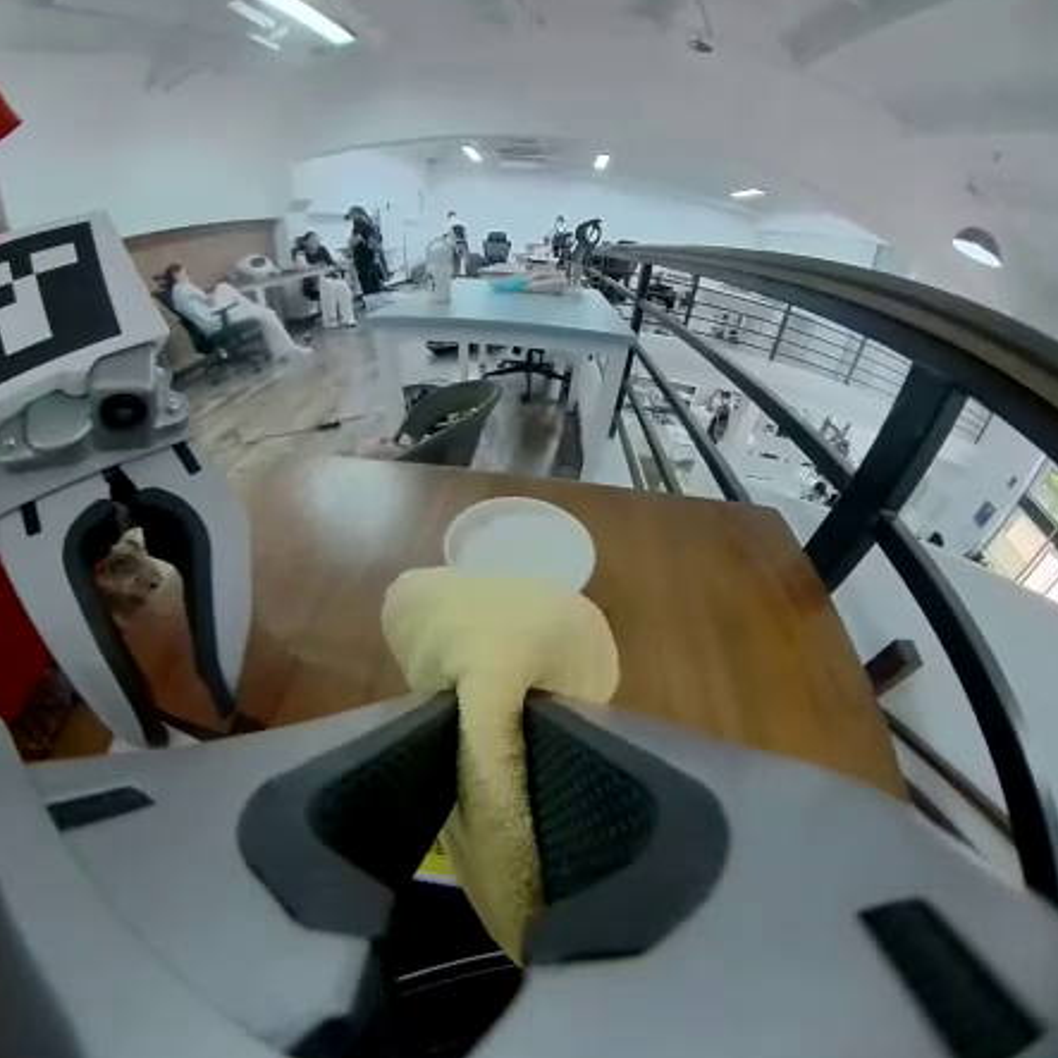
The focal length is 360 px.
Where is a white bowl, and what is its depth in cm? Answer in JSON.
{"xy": [502, 538], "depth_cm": 26.3}
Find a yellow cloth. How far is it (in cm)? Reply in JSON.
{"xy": [490, 638], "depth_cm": 10.8}
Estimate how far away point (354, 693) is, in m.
0.20
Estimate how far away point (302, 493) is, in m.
0.35
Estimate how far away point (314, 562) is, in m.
0.28
